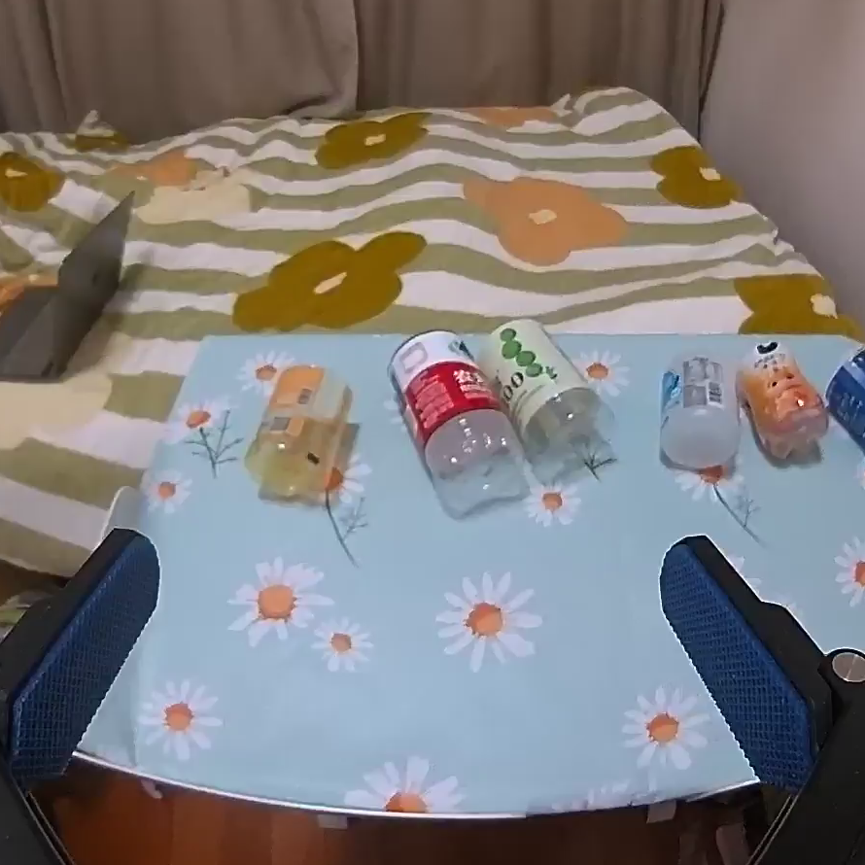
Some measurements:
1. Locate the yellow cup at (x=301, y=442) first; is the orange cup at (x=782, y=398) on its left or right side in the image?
Right.
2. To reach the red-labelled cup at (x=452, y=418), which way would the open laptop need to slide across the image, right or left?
Right.
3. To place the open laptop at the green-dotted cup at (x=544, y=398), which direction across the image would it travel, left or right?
Right.
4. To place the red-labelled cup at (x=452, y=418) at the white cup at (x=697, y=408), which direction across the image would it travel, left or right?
Right.
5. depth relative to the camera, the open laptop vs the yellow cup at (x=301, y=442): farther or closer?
Farther.
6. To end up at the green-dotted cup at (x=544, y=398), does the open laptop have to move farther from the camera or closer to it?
Closer.
